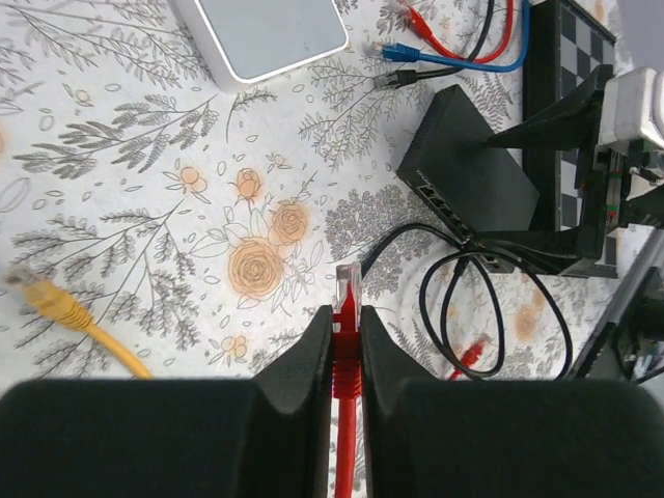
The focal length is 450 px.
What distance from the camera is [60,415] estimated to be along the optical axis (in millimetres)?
33

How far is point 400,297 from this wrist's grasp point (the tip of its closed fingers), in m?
0.232

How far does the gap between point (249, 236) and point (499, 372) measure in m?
0.306

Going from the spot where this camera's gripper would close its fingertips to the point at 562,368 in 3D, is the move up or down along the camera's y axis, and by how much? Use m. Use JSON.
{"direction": "down", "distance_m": 0.123}

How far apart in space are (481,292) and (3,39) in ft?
1.324

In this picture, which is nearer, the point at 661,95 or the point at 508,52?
the point at 661,95

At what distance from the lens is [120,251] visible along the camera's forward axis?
253mm

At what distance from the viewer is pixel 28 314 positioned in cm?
22.8

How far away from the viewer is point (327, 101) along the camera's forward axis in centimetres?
33.9

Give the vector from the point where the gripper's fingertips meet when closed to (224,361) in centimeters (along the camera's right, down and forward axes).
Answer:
(-7.3, 5.1, 13.5)

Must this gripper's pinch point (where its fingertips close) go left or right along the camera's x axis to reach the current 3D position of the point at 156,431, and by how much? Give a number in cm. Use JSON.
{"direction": "left", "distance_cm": 1.8}

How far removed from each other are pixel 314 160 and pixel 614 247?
0.431 meters

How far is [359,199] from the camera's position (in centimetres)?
35.3

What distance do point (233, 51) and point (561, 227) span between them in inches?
14.63

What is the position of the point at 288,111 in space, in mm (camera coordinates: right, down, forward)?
(-30, -97, 319)

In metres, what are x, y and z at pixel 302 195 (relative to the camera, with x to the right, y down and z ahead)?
(-0.021, -0.038, 0.323)

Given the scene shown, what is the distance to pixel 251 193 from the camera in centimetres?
30.0

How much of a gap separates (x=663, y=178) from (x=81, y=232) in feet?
1.091

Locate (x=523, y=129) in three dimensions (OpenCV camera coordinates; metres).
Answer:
(0.162, -0.102, 0.369)

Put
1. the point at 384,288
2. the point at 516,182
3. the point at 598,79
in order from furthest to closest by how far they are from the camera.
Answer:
the point at 516,182, the point at 384,288, the point at 598,79

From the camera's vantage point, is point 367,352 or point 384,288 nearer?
point 367,352

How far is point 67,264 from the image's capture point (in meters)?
0.238

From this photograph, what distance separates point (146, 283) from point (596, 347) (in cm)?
57.2

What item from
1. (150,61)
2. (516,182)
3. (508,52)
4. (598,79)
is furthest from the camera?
(508,52)

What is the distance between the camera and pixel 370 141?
0.362 meters

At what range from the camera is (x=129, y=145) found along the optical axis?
0.258 metres
